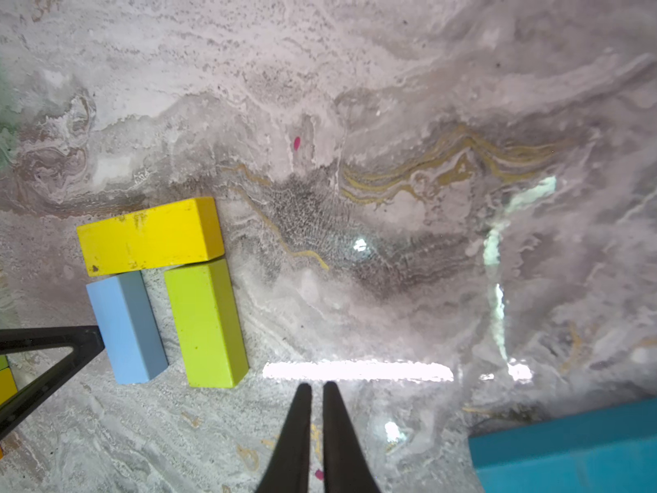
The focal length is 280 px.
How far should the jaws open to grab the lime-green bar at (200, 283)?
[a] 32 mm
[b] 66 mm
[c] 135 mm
[a]
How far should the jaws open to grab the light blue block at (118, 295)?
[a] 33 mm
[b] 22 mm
[a]
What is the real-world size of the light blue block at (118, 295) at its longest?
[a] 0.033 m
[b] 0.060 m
[b]
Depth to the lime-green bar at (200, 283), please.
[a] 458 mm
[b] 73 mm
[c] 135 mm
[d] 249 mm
[c]
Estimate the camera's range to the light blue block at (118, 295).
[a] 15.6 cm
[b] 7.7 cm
[a]
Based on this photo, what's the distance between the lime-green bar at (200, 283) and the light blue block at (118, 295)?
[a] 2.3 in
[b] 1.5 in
[a]
